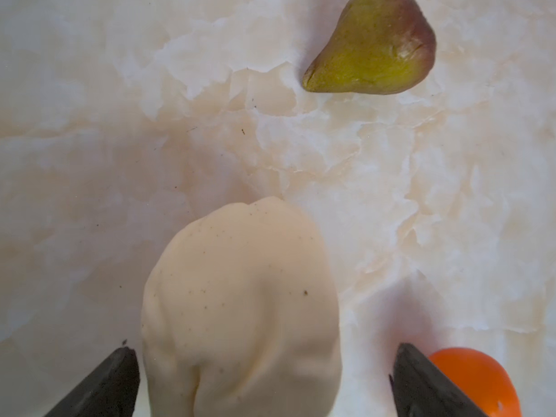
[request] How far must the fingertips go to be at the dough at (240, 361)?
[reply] 2.3 cm from the fingertips.
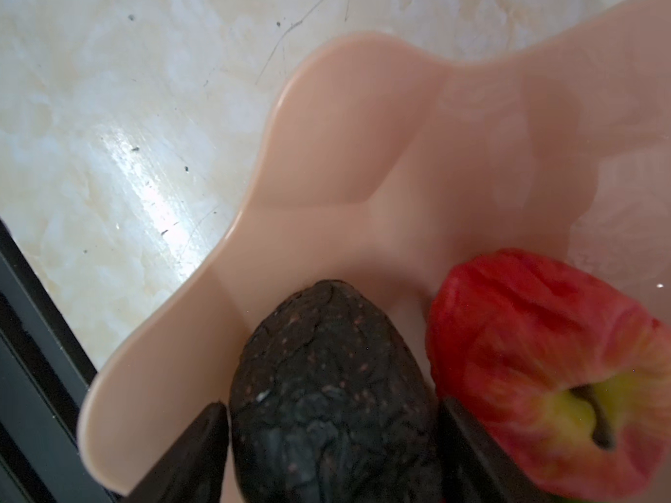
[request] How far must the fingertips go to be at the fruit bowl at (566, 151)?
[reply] 11.8 cm from the fingertips.
